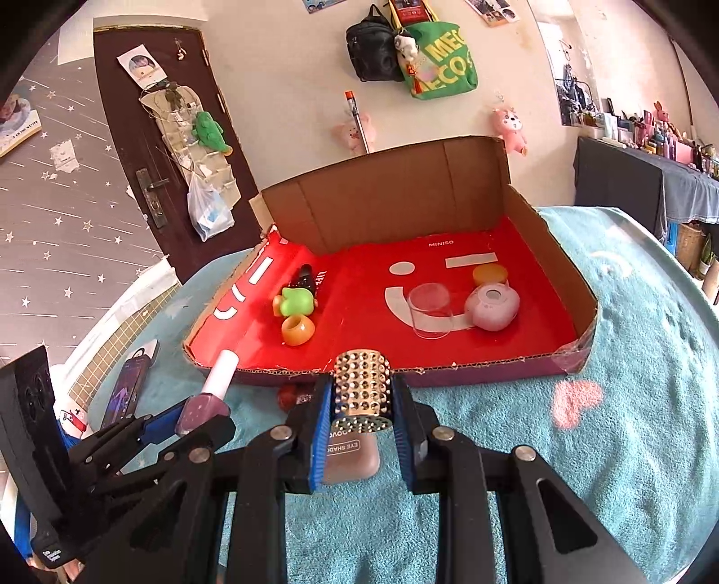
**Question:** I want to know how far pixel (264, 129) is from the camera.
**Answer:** Roughly 119.0 centimetres.

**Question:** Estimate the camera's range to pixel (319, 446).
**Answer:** 8.0 centimetres, roughly.

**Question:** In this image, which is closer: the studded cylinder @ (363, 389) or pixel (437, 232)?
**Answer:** The studded cylinder @ (363, 389).

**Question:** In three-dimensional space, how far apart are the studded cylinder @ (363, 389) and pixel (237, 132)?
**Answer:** Estimated: 168.1 centimetres.

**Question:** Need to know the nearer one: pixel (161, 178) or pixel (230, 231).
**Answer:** pixel (161, 178)

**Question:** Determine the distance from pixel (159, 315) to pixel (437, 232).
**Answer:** It comes to 59.0 centimetres.

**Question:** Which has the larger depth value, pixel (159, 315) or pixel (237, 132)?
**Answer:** My answer is pixel (237, 132).

